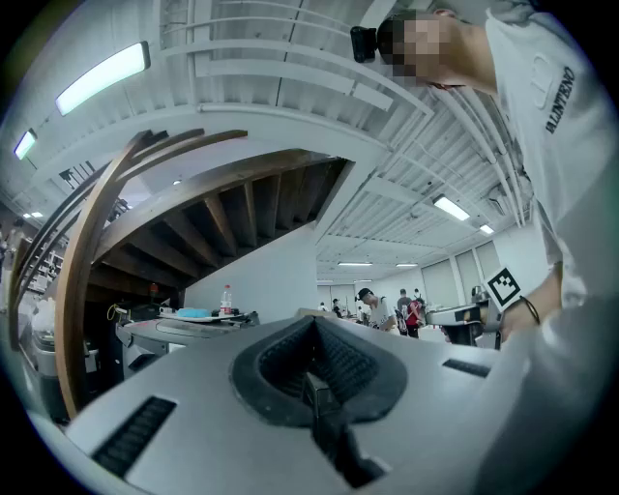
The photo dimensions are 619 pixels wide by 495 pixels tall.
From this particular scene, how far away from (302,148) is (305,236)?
138.0cm

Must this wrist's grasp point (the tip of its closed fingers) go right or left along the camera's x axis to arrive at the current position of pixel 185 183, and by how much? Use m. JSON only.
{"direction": "left", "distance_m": 0.773}

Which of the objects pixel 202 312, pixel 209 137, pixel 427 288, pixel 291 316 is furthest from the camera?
pixel 427 288

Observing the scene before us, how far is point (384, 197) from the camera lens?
205.2cm

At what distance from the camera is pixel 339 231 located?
3.04 metres

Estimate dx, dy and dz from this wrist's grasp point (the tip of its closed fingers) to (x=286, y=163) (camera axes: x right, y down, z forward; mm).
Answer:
(-187, -647, 843)

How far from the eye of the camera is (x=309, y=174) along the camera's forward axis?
1.38 meters

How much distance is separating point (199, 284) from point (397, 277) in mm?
6091

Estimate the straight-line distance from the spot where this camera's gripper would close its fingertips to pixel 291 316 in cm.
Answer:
195.5

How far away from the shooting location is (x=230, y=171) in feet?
2.62

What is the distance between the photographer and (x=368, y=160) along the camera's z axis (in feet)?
3.93

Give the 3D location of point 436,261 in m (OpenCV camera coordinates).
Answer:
(5.000, 0.577, 4.835)

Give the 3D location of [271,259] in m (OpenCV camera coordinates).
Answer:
(-0.556, 0.170, 1.962)

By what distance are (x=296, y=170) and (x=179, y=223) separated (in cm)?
97.9

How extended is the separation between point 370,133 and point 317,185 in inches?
28.77

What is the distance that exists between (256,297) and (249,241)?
2.350 ft

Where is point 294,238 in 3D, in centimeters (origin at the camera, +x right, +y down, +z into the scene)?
(-26.3, -13.4, 219.8)

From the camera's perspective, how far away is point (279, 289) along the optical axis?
74.28 inches

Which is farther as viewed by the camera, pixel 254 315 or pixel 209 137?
pixel 254 315

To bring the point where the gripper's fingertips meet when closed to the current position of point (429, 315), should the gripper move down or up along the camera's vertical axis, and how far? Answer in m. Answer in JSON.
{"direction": "down", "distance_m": 0.088}

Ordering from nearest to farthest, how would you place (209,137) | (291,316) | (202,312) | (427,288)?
(202,312) → (209,137) → (291,316) → (427,288)

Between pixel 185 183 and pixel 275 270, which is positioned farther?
pixel 275 270

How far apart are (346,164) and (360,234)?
203.4cm

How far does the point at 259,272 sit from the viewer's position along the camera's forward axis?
1853 millimetres

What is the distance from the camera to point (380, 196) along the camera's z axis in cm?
202.6

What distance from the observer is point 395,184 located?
5.777ft
